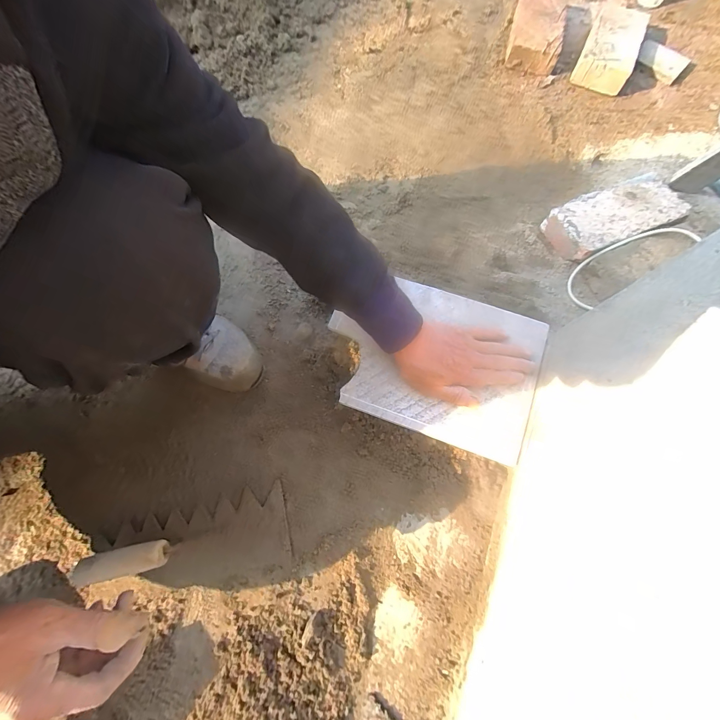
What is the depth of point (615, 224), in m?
0.62
